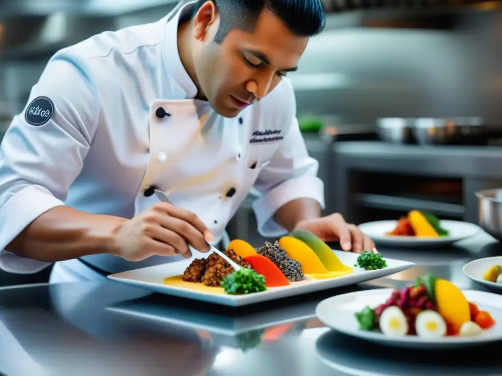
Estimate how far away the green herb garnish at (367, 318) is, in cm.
98.4
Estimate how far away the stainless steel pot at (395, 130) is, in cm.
405.5
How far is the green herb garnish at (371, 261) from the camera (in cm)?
144.8
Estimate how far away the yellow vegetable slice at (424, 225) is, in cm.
189.7
